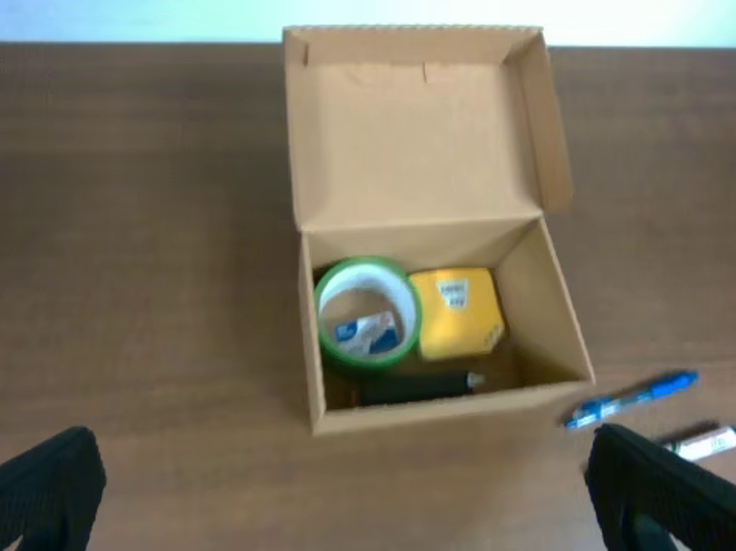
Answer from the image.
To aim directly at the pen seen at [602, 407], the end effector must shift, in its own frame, down.
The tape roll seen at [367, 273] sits 0.33 meters from the gripper's fingertips.
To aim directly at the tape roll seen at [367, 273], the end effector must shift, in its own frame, down.
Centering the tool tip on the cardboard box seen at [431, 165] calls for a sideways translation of 0.06 meters right.
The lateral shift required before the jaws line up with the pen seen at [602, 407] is 0.22 meters right.
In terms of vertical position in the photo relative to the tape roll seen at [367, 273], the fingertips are further down.
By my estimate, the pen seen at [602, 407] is 0.43 meters from the camera.
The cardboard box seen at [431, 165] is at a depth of 0.39 meters.
